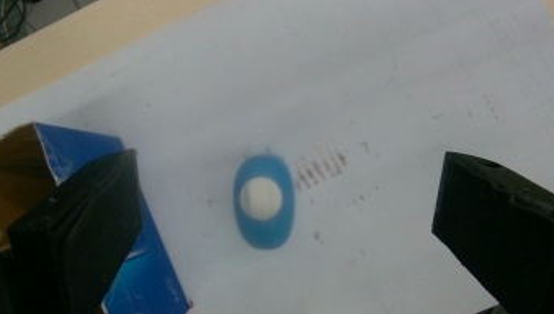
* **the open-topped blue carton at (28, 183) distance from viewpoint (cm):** 40
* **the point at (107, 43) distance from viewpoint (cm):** 48
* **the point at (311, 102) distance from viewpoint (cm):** 47
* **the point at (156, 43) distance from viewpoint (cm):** 48
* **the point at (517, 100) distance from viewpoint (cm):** 46
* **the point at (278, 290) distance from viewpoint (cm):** 46
